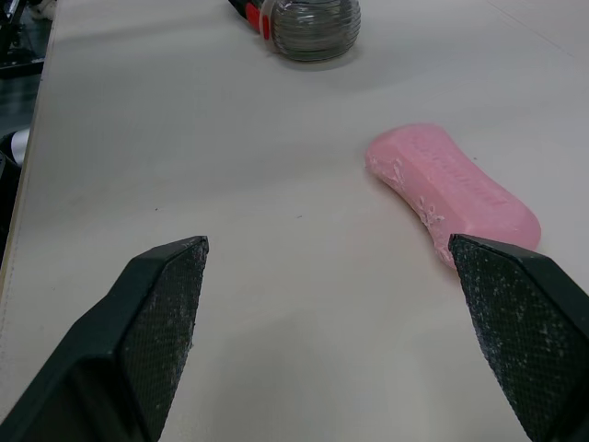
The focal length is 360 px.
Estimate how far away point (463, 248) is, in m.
0.10
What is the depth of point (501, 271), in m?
0.08
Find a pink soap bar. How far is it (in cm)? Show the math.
Pixel: (416, 158)
Edges: (424, 224), (479, 169)
Size in the image = √((479 − 424)² + (224 − 169)²) = 78 px
Real size ≈ 3.8 cm
Distance from the camera = focal length × real size ÷ size in the image = 360 × 3.8 ÷ 78 = 17.5 cm
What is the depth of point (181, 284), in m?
0.08
